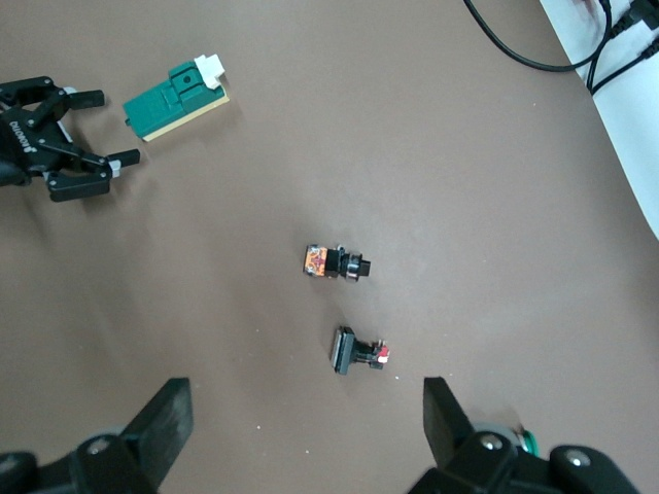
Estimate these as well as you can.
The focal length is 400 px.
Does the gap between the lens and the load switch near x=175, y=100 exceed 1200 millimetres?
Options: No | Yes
No
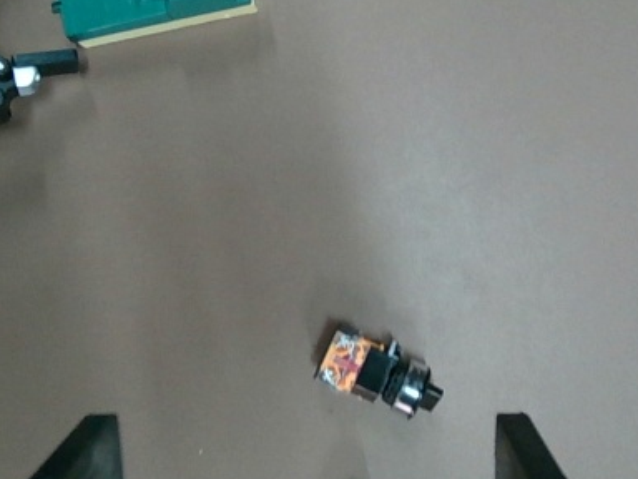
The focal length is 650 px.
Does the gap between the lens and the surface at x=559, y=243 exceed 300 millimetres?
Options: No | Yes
Yes
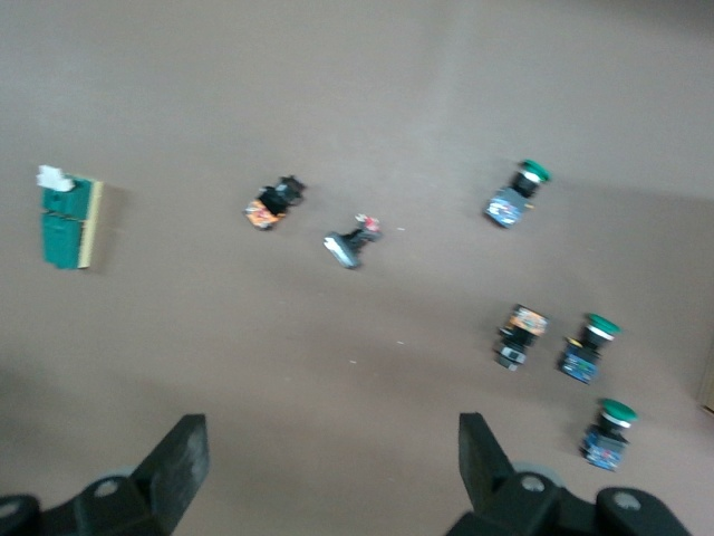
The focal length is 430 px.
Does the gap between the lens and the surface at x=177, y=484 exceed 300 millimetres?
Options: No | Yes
No
